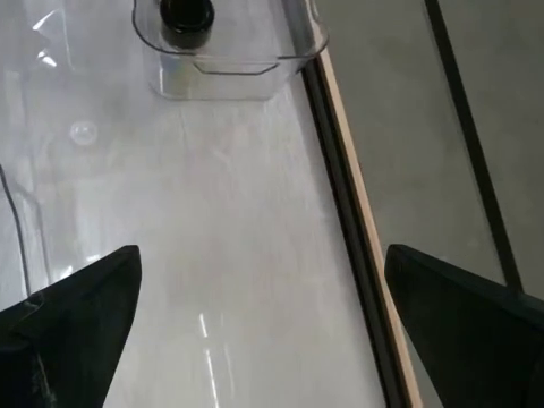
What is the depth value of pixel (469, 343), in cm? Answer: 7.9 centimeters
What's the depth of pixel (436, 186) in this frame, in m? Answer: 1.479 meters
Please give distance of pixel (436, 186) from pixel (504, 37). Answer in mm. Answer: 820 millimeters
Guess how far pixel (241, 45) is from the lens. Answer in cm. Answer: 42.3 centimeters
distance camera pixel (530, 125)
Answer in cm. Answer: 167.1 centimeters
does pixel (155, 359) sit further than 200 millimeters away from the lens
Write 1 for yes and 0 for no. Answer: 1
